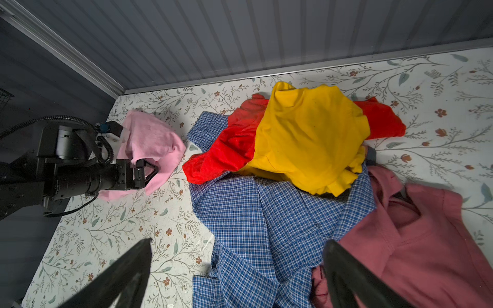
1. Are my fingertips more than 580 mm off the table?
no
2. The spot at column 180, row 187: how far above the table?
about 0 mm
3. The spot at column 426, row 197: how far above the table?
about 28 mm
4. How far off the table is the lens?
about 384 mm
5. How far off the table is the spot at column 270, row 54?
about 25 mm
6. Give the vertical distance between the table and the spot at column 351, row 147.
about 125 mm
